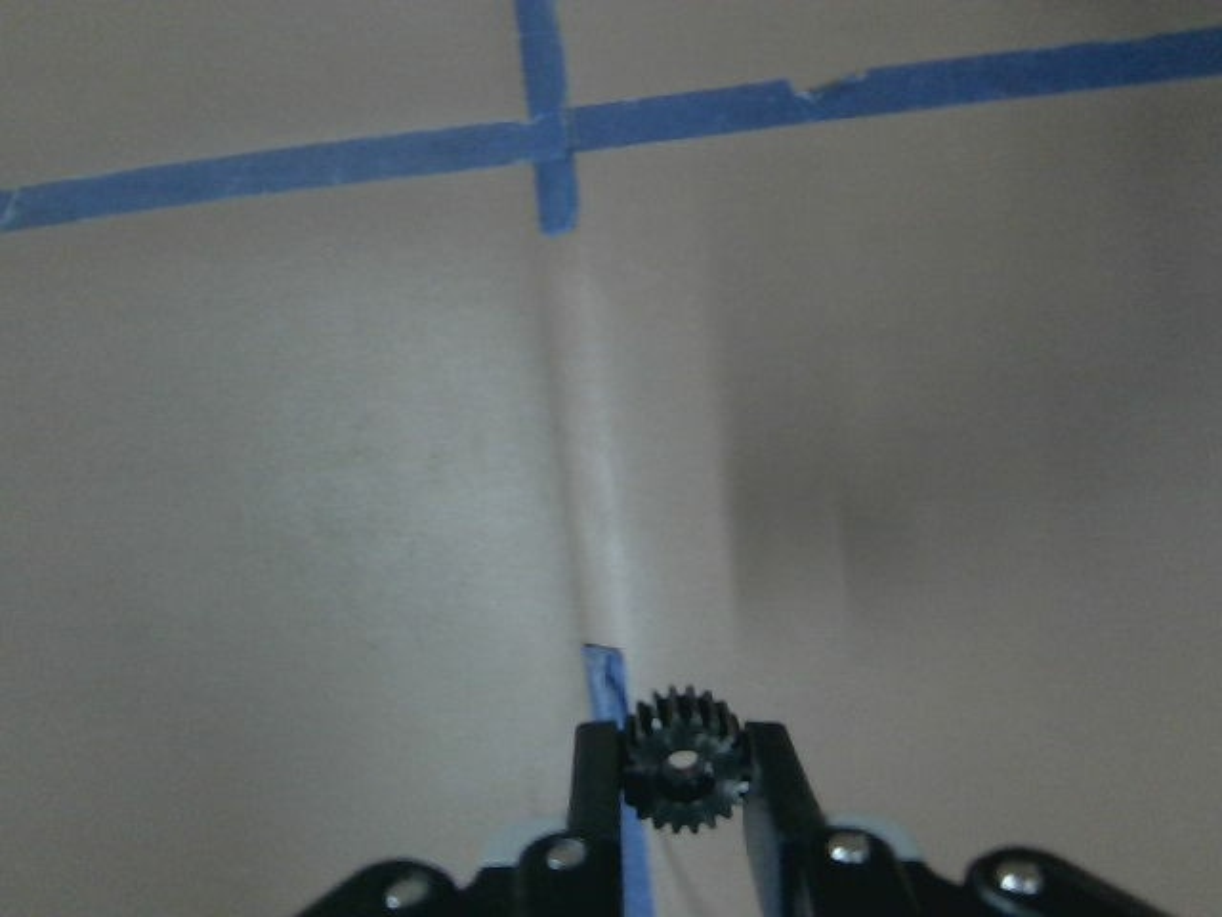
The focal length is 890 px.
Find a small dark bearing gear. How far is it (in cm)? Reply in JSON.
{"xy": [690, 768], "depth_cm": 14.4}
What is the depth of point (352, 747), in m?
0.230
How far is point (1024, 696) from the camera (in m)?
0.207
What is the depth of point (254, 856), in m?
0.238
